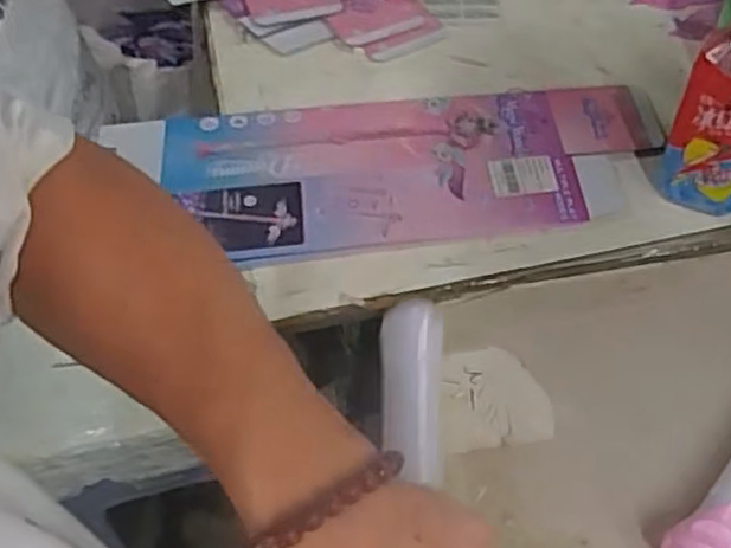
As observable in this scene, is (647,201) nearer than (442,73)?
Yes

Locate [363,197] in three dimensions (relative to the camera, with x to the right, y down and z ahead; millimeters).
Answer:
(4, -74, 803)

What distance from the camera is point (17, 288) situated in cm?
32.9

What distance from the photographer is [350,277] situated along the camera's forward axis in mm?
743

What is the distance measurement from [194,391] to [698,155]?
585 millimetres

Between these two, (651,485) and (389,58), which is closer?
(651,485)

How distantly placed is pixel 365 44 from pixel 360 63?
0.028 m

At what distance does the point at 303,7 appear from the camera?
101.3 cm

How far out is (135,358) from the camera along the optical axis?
0.316m

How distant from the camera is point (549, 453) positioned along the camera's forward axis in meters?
0.631

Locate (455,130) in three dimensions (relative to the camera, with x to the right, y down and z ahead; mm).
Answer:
(105, -153, 862)

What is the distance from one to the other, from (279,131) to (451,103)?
0.193 m

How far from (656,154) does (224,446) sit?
67.3 centimetres

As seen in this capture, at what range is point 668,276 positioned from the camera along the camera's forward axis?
725mm

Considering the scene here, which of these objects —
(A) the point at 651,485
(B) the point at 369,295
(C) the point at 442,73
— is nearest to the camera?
(A) the point at 651,485

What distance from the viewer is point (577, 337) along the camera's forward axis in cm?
69.7

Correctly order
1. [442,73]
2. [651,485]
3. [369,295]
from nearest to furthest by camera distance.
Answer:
[651,485] < [369,295] < [442,73]

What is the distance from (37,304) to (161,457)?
63.3 centimetres

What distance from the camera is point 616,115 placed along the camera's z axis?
85.2 cm

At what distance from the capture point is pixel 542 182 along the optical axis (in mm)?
801

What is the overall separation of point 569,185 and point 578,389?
0.236 metres

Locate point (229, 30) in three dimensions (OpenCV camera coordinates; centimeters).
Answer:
(-15.2, -28.9, 102.6)
